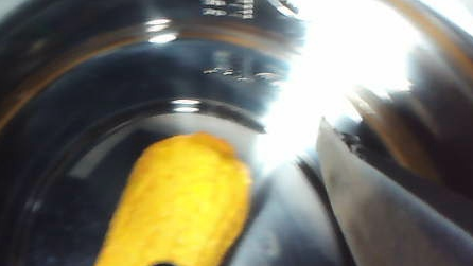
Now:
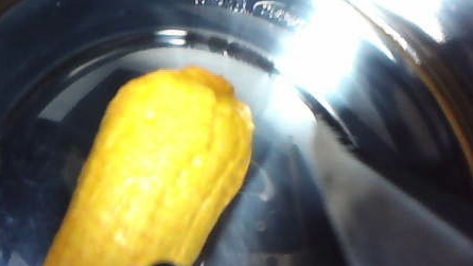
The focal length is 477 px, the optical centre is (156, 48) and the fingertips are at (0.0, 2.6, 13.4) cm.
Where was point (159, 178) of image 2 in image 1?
[176, 222]
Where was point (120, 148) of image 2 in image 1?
[145, 199]
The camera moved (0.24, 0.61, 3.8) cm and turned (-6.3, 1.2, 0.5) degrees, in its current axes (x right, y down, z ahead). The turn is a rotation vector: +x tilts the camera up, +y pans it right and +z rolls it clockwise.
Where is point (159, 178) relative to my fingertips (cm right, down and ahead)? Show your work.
In image 1: (176, 222)
Lens distortion: small
With the camera's turn undone = (176, 222) rotated by (6.3, -1.2, -0.5) degrees = (167, 164)
Parallax in y = 164 - 178 = -14 px
Pixels from centre = 164 - 48 = 116 px
Depth = (focal length · move down - pixels from centre · move ahead) / parallax = (477 · 0.61 - 116 · 3.8) / (-14) = (290.97 - 440.8) / (-14) = -149.83 / (-14) = 10.7 cm
Right of the camera = (x - centre x) · depth / focal length = (159 - 156) · 10.7 / 477 = 0.1 cm
Down from the camera = (y - centre y) · depth / focal length = (178 - 48) · 10.7 / 477 = 2.9 cm
Offset = (right, down, depth) - fingertips = (0.1, 2.9, 10.7) - (0.0, 2.6, 13.4) = (0.1, 0.3, -2.7) cm
Would closing now pinch that exact spot? maybe
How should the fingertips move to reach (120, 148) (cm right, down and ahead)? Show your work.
In image 1: (145, 199)
Lens distortion: small
With the camera's turn undone = (145, 199) rotated by (6.3, -1.2, -0.5) degrees = (136, 143)
Parallax in x = 136 - 120 = 16 px
Pixels from centre = 136 - 156 = -20 px
Depth = (focal length · move right - pixels from centre · move ahead) / parallax = (477 · 0.24 - (-20) · 3.8) / 16 = (114.48 - (-76)) / 16 = 190.48 / 16 = 11.9 cm
Right of the camera = (x - centre x) · depth / focal length = (120 - 156) · 11.9 / 477 = -0.9 cm
Down from the camera = (y - centre y) · depth / focal length = (148 - 48) · 11.9 / 477 = 2.5 cm
Offset = (right, down, depth) - fingertips = (-0.9, 2.5, 11.9) - (0.0, 2.6, 13.4) = (-0.9, -0.1, -1.5) cm
Would closing now pinch that exact spot? yes
